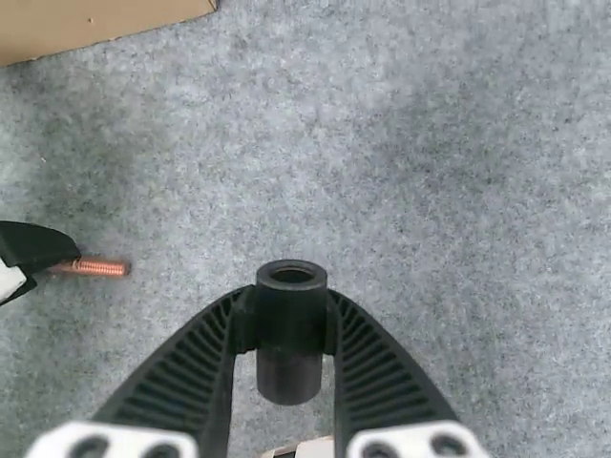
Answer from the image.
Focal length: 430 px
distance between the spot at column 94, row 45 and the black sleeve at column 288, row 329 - 244mm
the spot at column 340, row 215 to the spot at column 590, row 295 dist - 148mm
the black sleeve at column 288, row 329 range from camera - 116mm
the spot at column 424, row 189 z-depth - 251mm
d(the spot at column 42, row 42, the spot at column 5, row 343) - 182mm
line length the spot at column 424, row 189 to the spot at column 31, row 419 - 275mm
